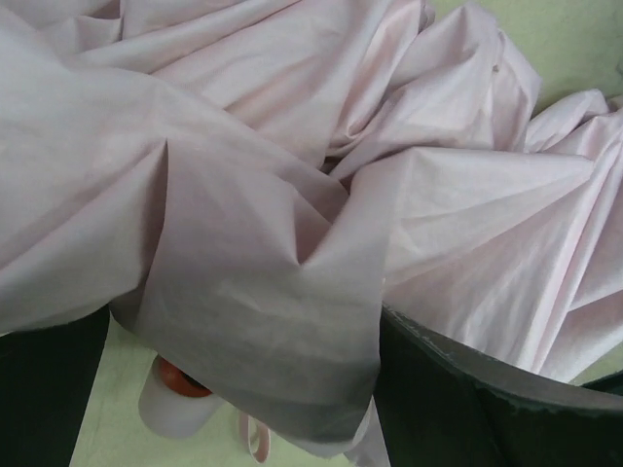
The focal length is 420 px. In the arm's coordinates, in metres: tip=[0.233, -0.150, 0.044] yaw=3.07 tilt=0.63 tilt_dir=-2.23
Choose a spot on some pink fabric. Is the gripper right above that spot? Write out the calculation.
Pink fabric: pixel (62, 102)
Going straight down, the gripper lands at: (232, 304)
Gap right in the picture ≈ -0.047 m
Gap up in the picture ≈ 0.068 m
Picture right, in the arm's axes = (cos(yaw), sin(yaw)) = (cos(3.07), sin(3.07)) = (-0.997, 0.072)
Picture up, in the arm's axes = (-sin(yaw), cos(yaw)) = (-0.072, -0.997)
Move = gap right · picture right + gap up · picture up = -0.047 · (-0.997, 0.072) + 0.068 · (-0.072, -0.997) = (0.042, -0.071) m
Target = tip + move = (0.233, -0.150) + (0.042, -0.071) = (0.275, -0.221) m
Distance to move = √(0.042² + (-0.071)²) = 0.082 m
Lined up (within 0.02 m)? 0.082 ≥ 0.02, so no
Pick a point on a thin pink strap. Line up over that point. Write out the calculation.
Thin pink strap: pixel (257, 438)
Going straight down, the gripper lands at: (232, 304)
Gap right in the picture ≈ 0.031 m
Gap up in the picture ≈ -0.112 m
Picture right, in the arm's axes = (cos(yaw), sin(yaw)) = (cos(3.07), sin(3.07)) = (-0.997, 0.072)
Picture up, in the arm's axes = (-sin(yaw), cos(yaw)) = (-0.072, -0.997)
Move = gap right · picture right + gap up · picture up = 0.031 · (-0.997, 0.072) + (-0.112) · (-0.072, -0.997) = (-0.023, 0.114) m
Target = tip + move = (0.233, -0.150) + (-0.023, 0.114) = (0.210, -0.036) m
Distance to move = √((-0.023)² + 0.114²) = 0.116 m
Already lined up (within 0.02 m)? 0.116 ≥ 0.02, so no
